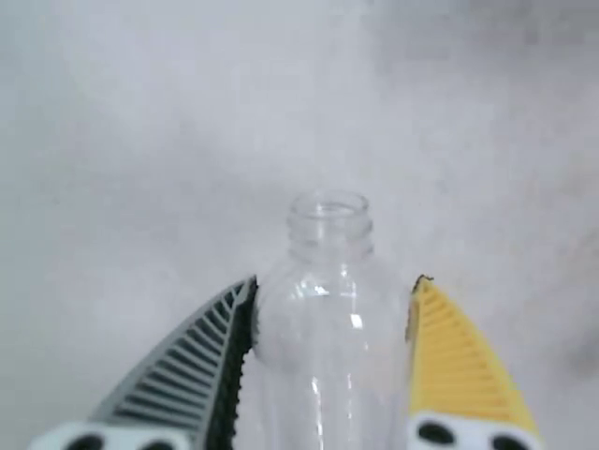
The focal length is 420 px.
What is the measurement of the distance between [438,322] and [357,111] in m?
0.10

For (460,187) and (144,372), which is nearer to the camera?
(144,372)

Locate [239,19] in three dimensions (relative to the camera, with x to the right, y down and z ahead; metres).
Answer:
(-0.025, -0.085, 0.175)

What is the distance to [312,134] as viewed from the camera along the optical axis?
179 millimetres

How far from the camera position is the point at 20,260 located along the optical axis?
0.20 metres

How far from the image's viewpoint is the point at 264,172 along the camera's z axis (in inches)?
7.22

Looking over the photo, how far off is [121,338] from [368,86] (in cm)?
16.2

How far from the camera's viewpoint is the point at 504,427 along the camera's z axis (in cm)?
7.5

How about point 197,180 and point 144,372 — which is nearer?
point 144,372

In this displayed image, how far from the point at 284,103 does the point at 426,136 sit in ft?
0.20

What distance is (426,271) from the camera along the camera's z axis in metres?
0.18

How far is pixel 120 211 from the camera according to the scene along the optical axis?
0.19 metres

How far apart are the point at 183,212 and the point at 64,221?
0.192 feet

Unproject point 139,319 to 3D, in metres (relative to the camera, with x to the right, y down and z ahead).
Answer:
(-0.076, 0.044, 0.201)

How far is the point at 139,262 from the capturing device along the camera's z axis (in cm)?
19.6

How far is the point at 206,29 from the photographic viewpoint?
0.18 meters

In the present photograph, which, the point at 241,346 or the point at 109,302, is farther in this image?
the point at 109,302
